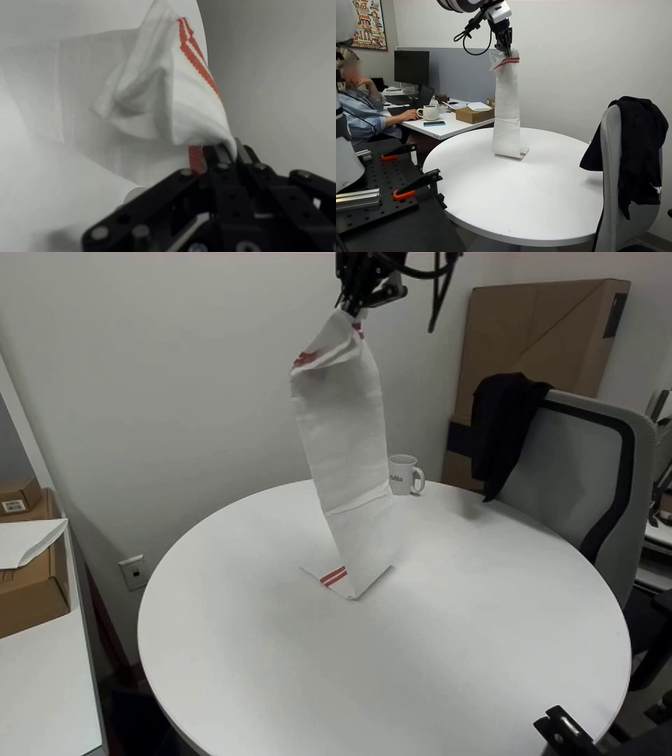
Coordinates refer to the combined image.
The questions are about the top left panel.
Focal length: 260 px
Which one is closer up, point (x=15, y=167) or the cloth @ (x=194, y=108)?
cloth @ (x=194, y=108)

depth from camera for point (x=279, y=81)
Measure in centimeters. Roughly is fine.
82

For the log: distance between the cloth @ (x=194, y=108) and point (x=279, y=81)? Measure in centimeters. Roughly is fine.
77

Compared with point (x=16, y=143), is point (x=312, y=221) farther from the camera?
no

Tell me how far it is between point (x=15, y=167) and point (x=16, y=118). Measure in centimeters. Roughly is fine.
10

